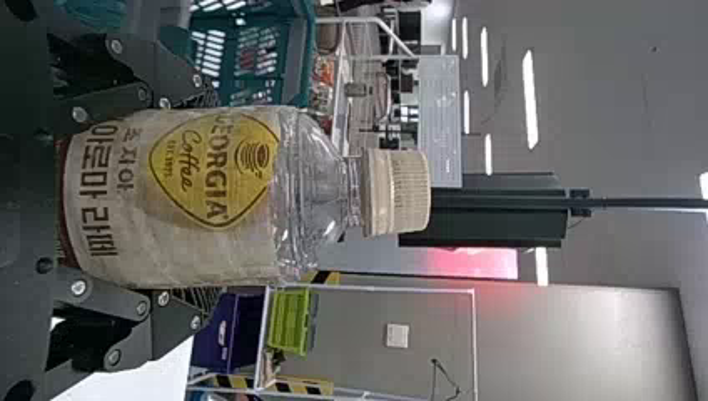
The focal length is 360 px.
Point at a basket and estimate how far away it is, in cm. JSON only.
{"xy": [293, 309], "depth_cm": 194.1}
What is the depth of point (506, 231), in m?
1.556
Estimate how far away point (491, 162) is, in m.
6.223
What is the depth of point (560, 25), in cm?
393.0
